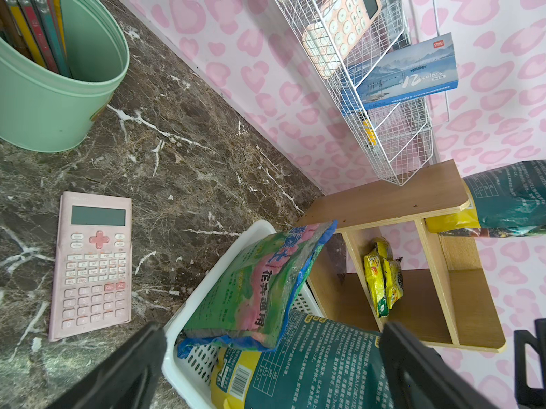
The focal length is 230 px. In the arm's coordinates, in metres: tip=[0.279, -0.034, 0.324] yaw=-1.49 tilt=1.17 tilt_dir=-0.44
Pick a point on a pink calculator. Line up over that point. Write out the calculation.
Pink calculator: pixel (92, 284)
Where the gripper would land: (82, 327)
Gap right in the image ≈ -0.003 m
Gap up in the image ≈ 0.044 m
Image right, in the arm's axes = (cos(yaw), sin(yaw)) = (cos(-1.49), sin(-1.49)) = (0.081, -0.997)
Image up, in the arm's axes = (-sin(yaw), cos(yaw)) = (0.997, 0.081)
Move = gap right · image right + gap up · image up = -0.003 · (0.081, -0.997) + 0.044 · (0.997, 0.081) = (0.044, 0.007) m
Goal = tip + move = (0.279, -0.034) + (0.044, 0.007) = (0.323, -0.027) m
Distance to move = √(0.044² + 0.007²) = 0.045 m
Lined up before the move (within 0.02 m)? 0.045 ≥ 0.02, so no
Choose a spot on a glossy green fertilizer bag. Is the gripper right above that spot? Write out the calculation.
Glossy green fertilizer bag: pixel (240, 317)
Where the gripper would land: (82, 327)
Gap right in the image ≈ 0.101 m
Gap up in the image ≈ 0.009 m
Image right, in the arm's axes = (cos(yaw), sin(yaw)) = (cos(-1.49), sin(-1.49)) = (0.081, -0.997)
Image up, in the arm's axes = (-sin(yaw), cos(yaw)) = (0.997, 0.081)
Move = gap right · image right + gap up · image up = 0.101 · (0.081, -0.997) + 0.009 · (0.997, 0.081) = (0.017, -0.100) m
Goal = tip + move = (0.279, -0.034) + (0.017, -0.100) = (0.296, -0.134) m
Distance to move = √(0.017² + (-0.100)²) = 0.101 m
Lined up (within 0.02 m)? 0.101 ≥ 0.02, so no
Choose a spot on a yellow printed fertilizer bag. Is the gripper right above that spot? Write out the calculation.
Yellow printed fertilizer bag: pixel (324, 369)
Where the gripper would land: (82, 327)
Gap right in the image ≈ 0.182 m
Gap up in the image ≈ -0.040 m
Image right, in the arm's axes = (cos(yaw), sin(yaw)) = (cos(-1.49), sin(-1.49)) = (0.081, -0.997)
Image up, in the arm's axes = (-sin(yaw), cos(yaw)) = (0.997, 0.081)
Move = gap right · image right + gap up · image up = 0.182 · (0.081, -0.997) + (-0.040) · (0.997, 0.081) = (-0.025, -0.185) m
Goal = tip + move = (0.279, -0.034) + (-0.025, -0.185) = (0.254, -0.219) m
Distance to move = √((-0.025)² + (-0.185)²) = 0.187 m
Lined up (within 0.02 m)? 0.187 ≥ 0.02, so no
